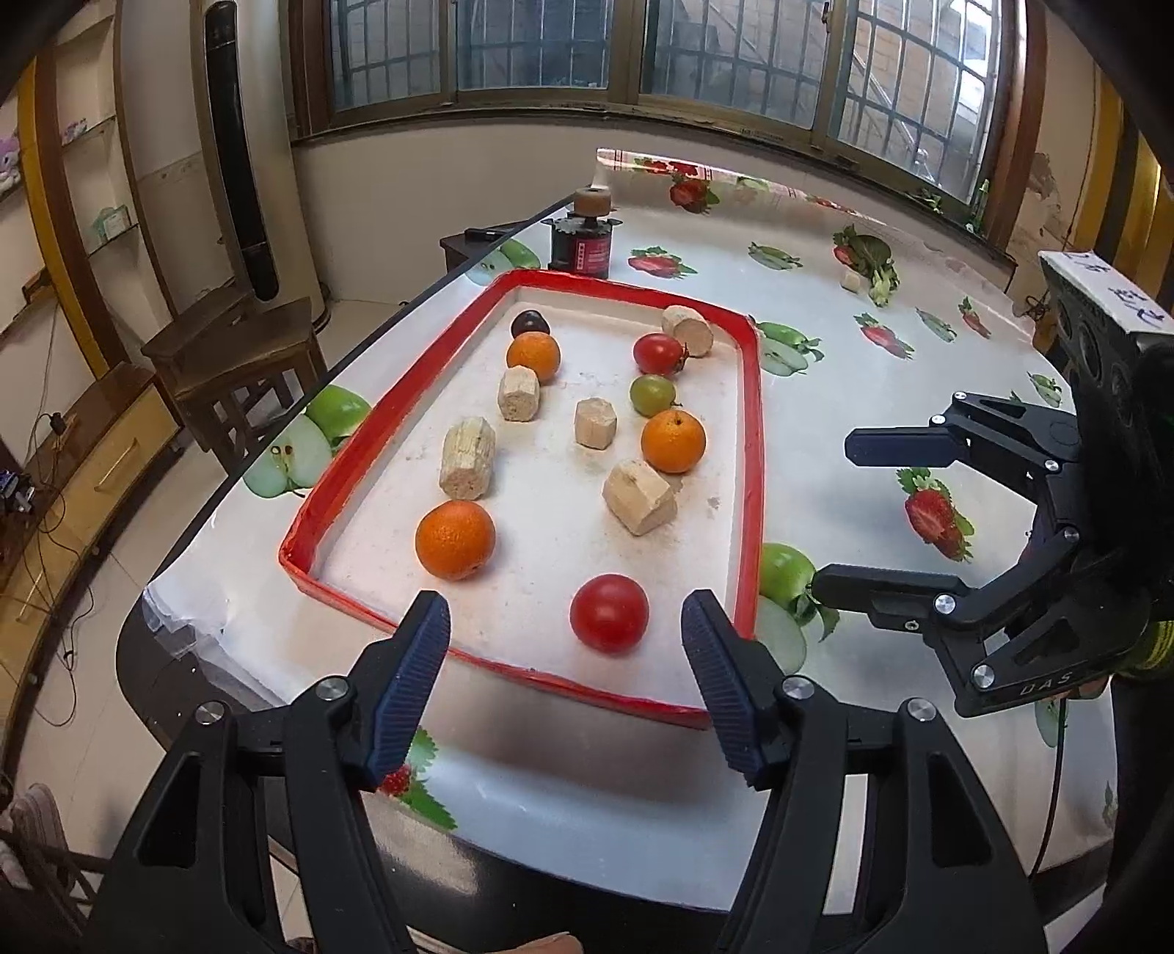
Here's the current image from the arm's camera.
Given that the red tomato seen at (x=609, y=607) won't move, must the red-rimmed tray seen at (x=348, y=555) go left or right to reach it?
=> Right
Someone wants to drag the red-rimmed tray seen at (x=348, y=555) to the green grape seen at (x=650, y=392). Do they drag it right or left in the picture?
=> Right
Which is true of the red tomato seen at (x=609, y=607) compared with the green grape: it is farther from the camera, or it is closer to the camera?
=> Closer
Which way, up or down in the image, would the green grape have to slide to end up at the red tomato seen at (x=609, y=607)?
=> Down
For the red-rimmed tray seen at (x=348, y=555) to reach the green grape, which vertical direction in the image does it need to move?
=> Up
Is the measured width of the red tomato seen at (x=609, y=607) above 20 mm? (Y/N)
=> Y
